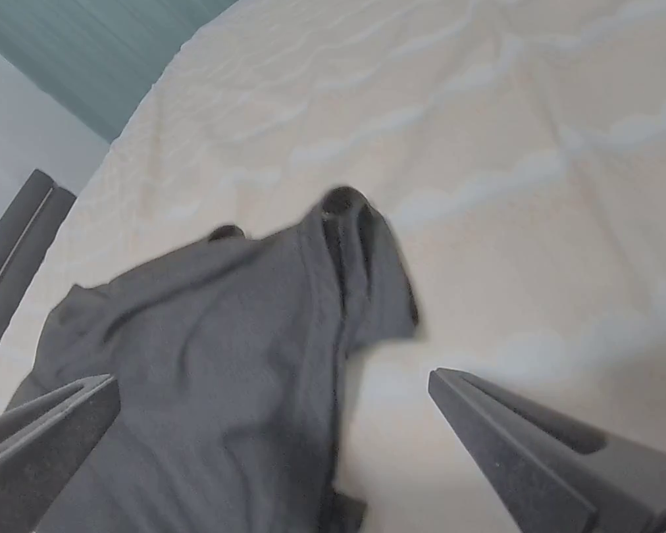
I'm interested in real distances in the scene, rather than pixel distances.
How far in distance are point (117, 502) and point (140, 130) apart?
668 millimetres

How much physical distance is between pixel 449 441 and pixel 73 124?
2.527 m

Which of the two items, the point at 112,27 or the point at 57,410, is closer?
the point at 57,410

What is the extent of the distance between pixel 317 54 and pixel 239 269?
0.259m

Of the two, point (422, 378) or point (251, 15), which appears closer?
point (422, 378)

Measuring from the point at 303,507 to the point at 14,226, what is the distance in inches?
85.65

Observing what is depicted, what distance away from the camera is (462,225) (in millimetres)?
149

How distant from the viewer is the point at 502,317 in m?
0.123

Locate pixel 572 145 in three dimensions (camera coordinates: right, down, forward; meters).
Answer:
(0.109, -0.048, 0.134)

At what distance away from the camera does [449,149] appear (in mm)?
170

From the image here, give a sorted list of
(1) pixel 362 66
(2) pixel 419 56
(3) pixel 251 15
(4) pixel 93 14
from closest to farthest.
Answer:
(2) pixel 419 56, (1) pixel 362 66, (3) pixel 251 15, (4) pixel 93 14

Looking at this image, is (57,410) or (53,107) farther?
(53,107)

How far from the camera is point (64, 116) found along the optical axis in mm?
1628

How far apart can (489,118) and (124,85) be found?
7.073 ft

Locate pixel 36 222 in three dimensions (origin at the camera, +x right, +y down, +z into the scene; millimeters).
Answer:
(-1689, -200, 1488)

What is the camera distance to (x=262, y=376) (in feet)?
0.470

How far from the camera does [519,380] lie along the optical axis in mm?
110

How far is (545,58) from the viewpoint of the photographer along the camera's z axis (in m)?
0.159

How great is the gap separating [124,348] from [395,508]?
0.600ft

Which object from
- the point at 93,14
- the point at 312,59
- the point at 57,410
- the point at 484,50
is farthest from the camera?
the point at 93,14

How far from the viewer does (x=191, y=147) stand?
0.365 m

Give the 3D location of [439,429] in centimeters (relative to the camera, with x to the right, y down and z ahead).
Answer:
(3.8, 5.7, 11.6)

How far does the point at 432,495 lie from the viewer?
0.105m
